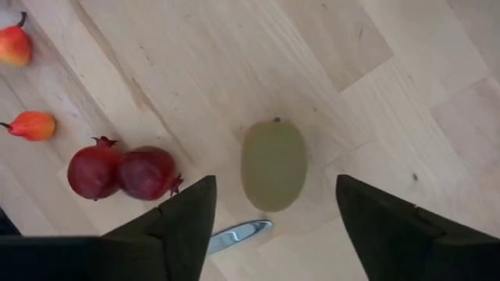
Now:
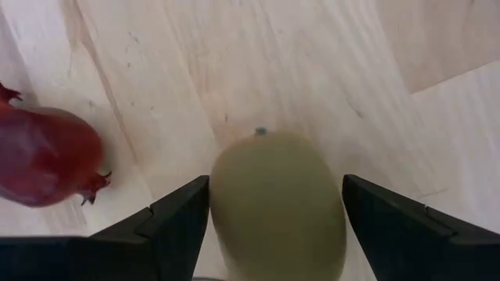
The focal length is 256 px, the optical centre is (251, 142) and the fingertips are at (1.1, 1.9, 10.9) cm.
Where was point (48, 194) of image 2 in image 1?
[156, 193]
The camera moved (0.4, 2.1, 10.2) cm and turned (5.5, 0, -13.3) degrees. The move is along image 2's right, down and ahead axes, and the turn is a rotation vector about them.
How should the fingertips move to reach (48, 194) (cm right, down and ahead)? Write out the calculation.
Same point in image 1: (156, 193)
Lens distortion: small
With the camera's turn undone = (156, 193) rotated by (-5.5, 0, 13.3) degrees = (142, 195)
Shift in x = 142 − 48 = 94 px
Pixels from centre = 142 − 251 = -109 px
Depth = (focal length × move right − pixels from centre × move ahead) ÷ shift = (256 × 0.4 − (-109) × 10.2) ÷ 94 = (102.4 − (-1111.8)) ÷ 94 = 1214.2 ÷ 94 = 12.9 cm
Right of the camera ≈ -10.4 cm
Down from the camera ≈ 2.7 cm
From the fingertips = (right, down, depth) − fingertips = (-10.4, 2.7, 12.9) − (1.1, 1.9, 10.9) = (-11.5, 0.8, 2.0) cm
Would closing now pinch that exact spot? no
